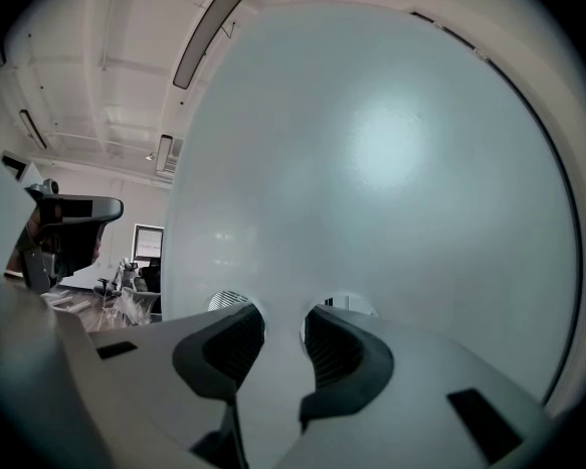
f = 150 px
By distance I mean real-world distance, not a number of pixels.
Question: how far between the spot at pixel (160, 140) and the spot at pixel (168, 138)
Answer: 14.8 cm.

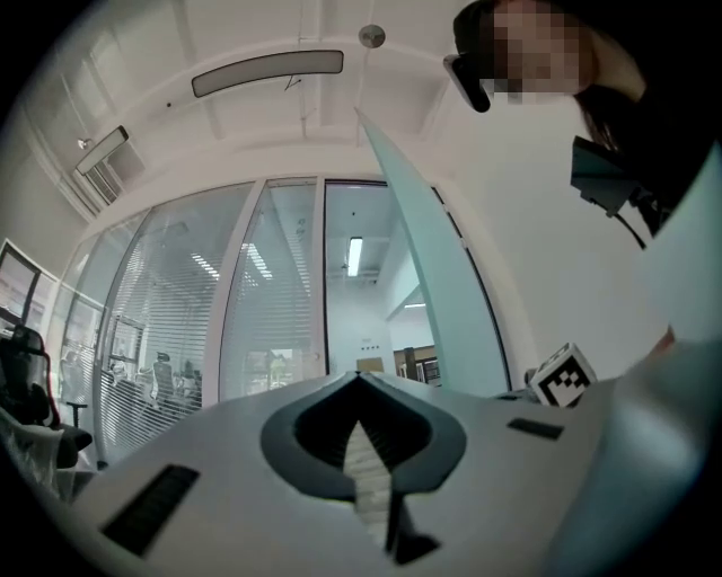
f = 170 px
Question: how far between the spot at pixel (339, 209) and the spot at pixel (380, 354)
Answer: 347.0 cm.

